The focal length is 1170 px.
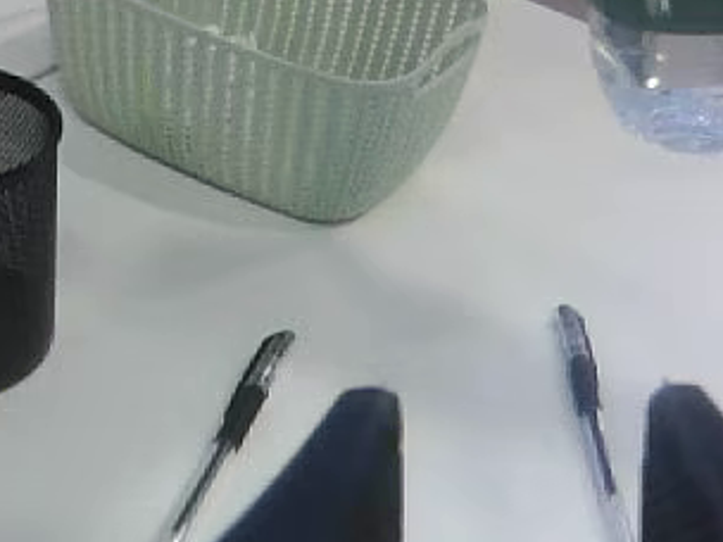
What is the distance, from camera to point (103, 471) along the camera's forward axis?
0.455 m

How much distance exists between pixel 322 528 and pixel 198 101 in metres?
0.486

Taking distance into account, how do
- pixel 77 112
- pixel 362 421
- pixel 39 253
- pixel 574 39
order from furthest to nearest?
pixel 574 39 > pixel 77 112 > pixel 39 253 > pixel 362 421

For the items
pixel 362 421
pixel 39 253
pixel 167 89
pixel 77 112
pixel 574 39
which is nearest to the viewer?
pixel 362 421

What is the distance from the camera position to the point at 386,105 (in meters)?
0.537

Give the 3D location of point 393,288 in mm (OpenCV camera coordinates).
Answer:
(15, 8, 561)

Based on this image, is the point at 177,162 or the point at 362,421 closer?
the point at 362,421

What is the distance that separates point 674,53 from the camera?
11.63 inches

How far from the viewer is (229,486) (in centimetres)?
45.7

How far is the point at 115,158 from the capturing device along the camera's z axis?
0.611 m

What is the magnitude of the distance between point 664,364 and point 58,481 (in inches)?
10.61

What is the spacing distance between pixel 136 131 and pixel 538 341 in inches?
9.02

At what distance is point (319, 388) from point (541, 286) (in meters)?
0.136

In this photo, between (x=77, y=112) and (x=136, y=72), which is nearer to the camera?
(x=136, y=72)

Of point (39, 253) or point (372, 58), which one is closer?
point (39, 253)

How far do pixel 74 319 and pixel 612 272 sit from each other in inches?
10.30

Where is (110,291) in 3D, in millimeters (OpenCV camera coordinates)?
(-108, 8, 532)

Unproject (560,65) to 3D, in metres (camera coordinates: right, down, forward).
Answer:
(0.132, -0.138, 0.768)

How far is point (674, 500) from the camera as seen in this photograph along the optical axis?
0.323 feet

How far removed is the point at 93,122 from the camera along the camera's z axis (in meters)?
0.625

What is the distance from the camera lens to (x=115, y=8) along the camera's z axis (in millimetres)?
557

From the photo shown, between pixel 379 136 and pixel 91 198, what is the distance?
142 mm

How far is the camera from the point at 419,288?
0.564 m
